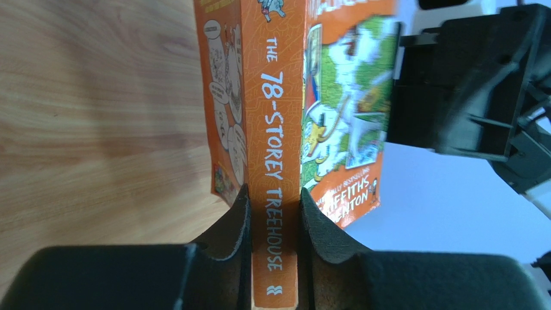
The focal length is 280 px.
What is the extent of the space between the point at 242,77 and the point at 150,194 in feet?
0.510

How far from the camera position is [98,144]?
184 millimetres

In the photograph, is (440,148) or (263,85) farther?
(440,148)

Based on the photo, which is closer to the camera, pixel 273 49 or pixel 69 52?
pixel 273 49

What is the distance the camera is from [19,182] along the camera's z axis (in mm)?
142

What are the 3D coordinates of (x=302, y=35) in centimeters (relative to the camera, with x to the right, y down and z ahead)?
(0.8, -4.1, 9.3)

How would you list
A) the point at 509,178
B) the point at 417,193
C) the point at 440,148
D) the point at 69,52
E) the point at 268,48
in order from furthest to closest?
the point at 417,193 → the point at 509,178 → the point at 69,52 → the point at 440,148 → the point at 268,48

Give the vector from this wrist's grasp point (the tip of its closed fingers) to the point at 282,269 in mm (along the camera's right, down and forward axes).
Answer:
(2, 32, -23)

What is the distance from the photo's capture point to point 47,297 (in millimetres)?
30

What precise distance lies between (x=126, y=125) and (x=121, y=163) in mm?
30

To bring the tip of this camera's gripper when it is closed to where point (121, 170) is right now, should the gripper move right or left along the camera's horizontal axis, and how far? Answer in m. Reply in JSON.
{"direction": "left", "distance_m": 0.111}

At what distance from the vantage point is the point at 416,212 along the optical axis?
744 millimetres

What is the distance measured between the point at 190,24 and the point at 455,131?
278mm

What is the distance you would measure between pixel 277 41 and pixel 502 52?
167mm

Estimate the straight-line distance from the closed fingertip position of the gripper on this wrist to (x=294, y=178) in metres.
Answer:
0.039

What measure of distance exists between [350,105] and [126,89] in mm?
167

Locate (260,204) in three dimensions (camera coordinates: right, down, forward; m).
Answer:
(-0.008, 0.020, 0.118)

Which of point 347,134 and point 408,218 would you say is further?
point 408,218

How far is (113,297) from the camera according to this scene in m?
0.030

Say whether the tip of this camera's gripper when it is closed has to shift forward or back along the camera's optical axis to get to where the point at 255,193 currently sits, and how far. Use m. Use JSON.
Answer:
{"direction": "back", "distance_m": 0.035}

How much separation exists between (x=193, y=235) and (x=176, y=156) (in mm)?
72

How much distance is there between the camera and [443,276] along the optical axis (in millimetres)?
32

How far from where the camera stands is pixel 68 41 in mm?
177

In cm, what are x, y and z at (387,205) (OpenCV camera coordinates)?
(29.8, 13.2, 76.7)

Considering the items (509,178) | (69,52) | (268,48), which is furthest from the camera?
(509,178)

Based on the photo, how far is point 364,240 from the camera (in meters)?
0.802

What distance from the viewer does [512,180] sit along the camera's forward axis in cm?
28.7
